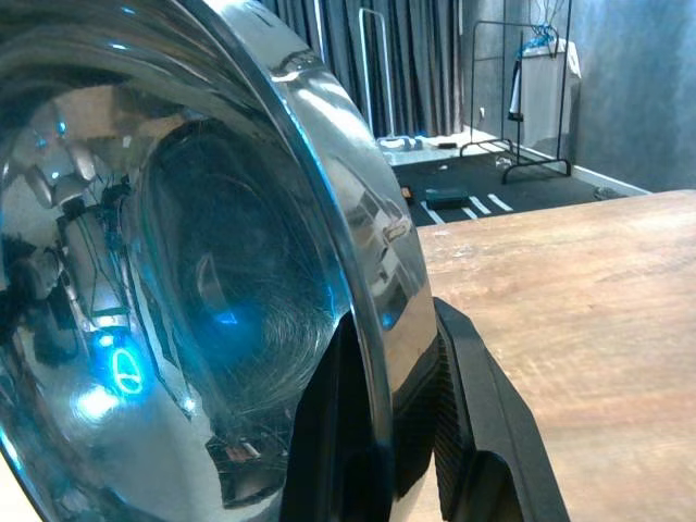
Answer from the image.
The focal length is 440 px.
Please determine how far apart pixel 90,228 and pixel 98,61 are. In cm, please. Return JSON.
Answer:
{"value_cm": 5.2}
At what distance from the camera does pixel 170,376 appear in cm? Return JSON.
Answer:
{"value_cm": 13.8}
Pixel 308,440 — depth in cm? Return JSON.
Answer:
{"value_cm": 6.6}
Say how far pixel 185,495 is from pixel 311,425. In cm, please. Return JSON.
Answer:
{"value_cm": 9.3}
Please tell me the depth of pixel 90,228 as seen from the camera. In cm, please. Return JSON.
Answer:
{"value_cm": 13.5}
camera to pixel 185,495 distance pls
In cm, please. Return JSON.
Answer:
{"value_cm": 13.4}
